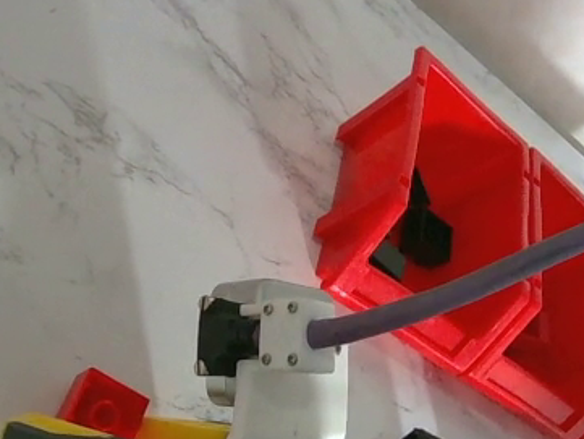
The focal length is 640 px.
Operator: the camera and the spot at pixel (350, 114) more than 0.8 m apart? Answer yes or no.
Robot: No
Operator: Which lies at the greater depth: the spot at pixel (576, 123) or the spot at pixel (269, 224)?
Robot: spot at pixel (576, 123)
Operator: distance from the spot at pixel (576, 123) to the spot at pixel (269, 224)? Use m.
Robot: 0.506
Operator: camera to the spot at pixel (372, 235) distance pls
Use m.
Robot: 0.364
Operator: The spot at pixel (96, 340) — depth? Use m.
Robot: 0.295
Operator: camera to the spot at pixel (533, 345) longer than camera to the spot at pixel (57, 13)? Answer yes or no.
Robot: Yes
